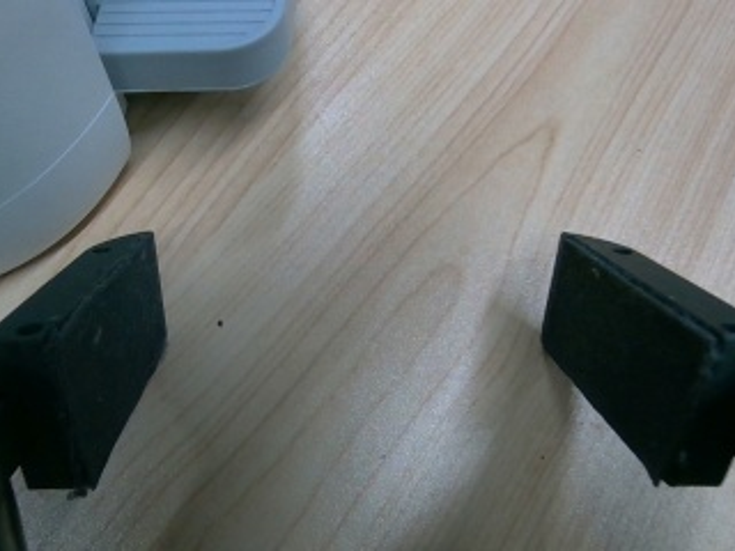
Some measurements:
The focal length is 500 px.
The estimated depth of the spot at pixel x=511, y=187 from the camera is 12.2 centimetres.
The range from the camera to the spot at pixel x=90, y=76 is 8.7 centimetres.
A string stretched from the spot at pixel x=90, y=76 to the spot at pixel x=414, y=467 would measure 9.4 centimetres.
